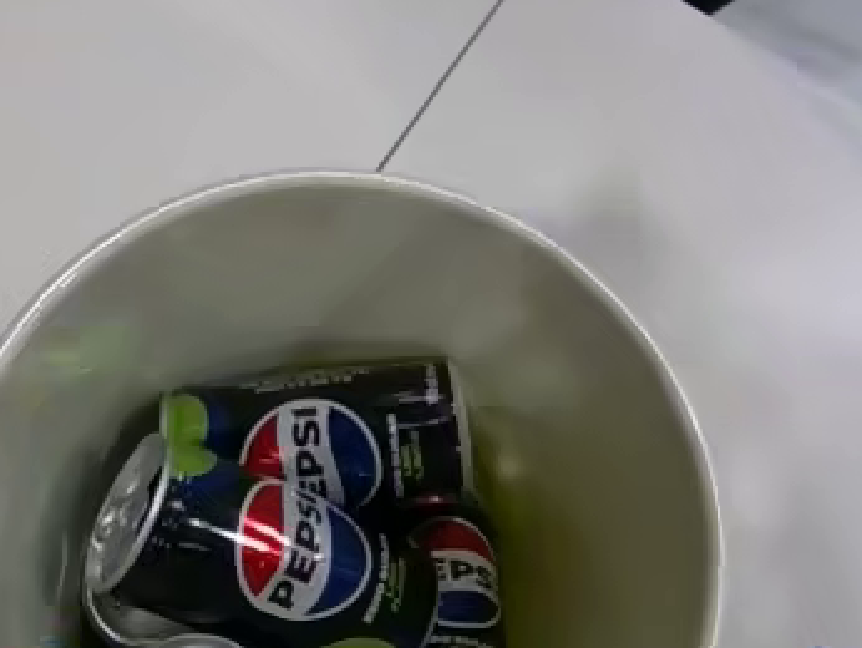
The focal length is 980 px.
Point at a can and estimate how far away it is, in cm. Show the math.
Position in the image: (195, 537)
Endpoints: (103, 506), (431, 615)
Size in the image = √((431 - 103)² + (615 - 506)²) = 346 px
Real size ≈ 11.1 cm
Depth = focal length × real size / size in the image = 980 × 11.1 / 346 = 31.4 cm
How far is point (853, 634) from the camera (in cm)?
52.5
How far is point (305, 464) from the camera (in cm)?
33.2
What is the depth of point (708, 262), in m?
0.60
